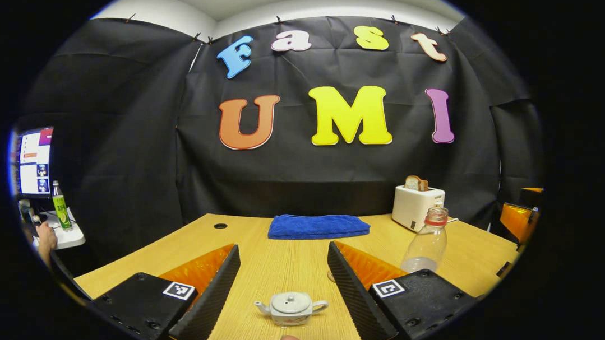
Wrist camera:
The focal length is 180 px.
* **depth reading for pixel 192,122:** 768 millimetres.
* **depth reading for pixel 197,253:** 369 millimetres.
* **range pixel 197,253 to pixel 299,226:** 335 millimetres.
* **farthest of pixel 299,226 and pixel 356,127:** Pixel 356,127.
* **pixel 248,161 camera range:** 734 millimetres.
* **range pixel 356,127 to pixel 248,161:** 478 millimetres.
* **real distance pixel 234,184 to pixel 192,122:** 443 millimetres.
